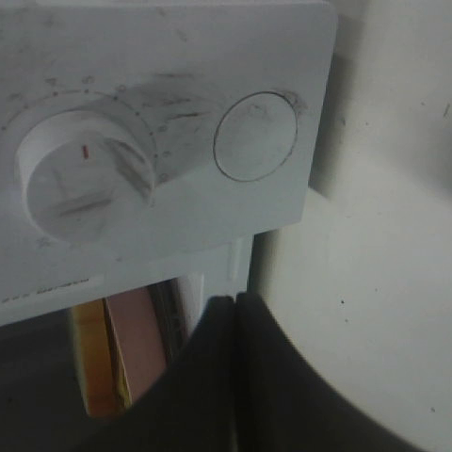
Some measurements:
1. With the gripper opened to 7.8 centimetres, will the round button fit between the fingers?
Yes
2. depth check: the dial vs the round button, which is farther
round button
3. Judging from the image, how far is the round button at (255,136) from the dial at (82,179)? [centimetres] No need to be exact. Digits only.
7
